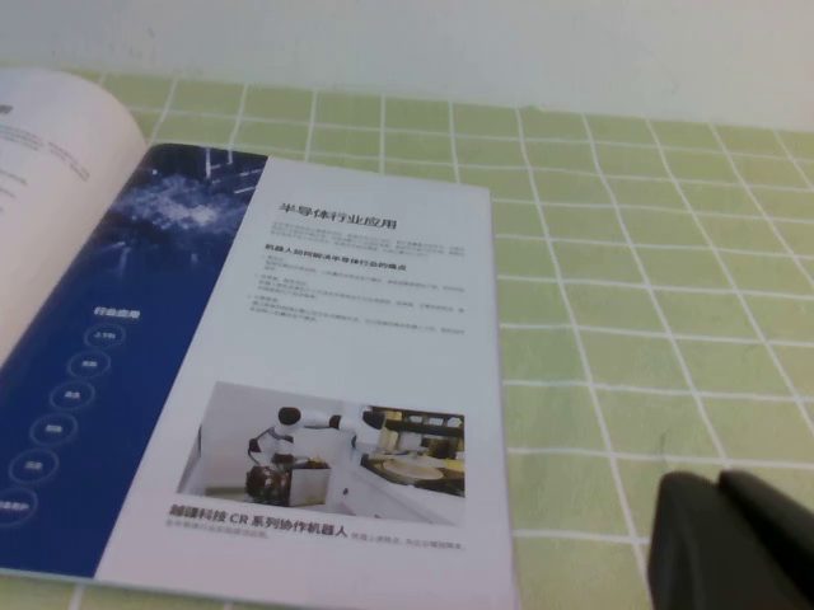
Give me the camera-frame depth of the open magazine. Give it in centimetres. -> 33.0 cm
